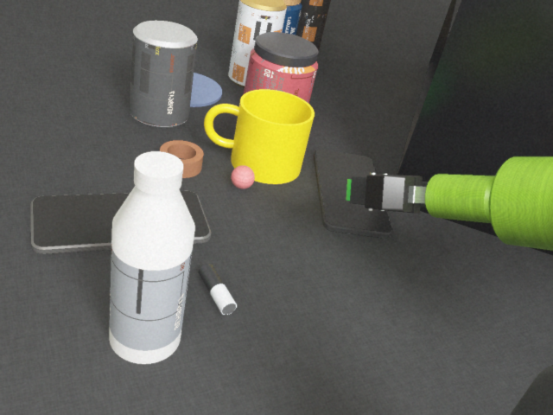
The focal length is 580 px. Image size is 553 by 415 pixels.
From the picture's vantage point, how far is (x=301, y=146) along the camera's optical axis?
65.4 centimetres

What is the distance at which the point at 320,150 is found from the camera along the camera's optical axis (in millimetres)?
730

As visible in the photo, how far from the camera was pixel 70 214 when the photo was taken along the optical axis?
545mm

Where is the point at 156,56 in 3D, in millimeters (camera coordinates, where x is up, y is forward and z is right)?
(170, 659, -135)

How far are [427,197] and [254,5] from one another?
44.9cm

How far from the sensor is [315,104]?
33.64 inches

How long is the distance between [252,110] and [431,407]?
1.269ft

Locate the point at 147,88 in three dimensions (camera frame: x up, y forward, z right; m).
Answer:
(0.139, 0.684, -0.151)

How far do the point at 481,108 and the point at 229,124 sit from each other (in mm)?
315

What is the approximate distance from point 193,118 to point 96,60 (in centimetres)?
19.4

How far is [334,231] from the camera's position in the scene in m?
0.611

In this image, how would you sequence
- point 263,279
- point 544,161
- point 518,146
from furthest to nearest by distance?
point 518,146
point 263,279
point 544,161

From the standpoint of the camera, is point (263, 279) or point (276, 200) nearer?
point (263, 279)

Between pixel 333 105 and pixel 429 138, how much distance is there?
25.9cm

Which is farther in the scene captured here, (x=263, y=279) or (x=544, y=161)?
(x=263, y=279)

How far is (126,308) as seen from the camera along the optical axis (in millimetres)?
406

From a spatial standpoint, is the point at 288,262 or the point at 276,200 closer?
the point at 288,262

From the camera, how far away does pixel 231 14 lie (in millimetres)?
1100

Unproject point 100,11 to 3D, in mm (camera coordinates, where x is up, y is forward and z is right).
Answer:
(331, 988, -298)

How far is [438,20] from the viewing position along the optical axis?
132.9cm

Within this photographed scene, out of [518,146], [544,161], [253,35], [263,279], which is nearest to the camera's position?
[544,161]

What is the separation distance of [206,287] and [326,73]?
55.0 centimetres

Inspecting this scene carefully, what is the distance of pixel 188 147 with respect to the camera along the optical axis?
2.171 ft
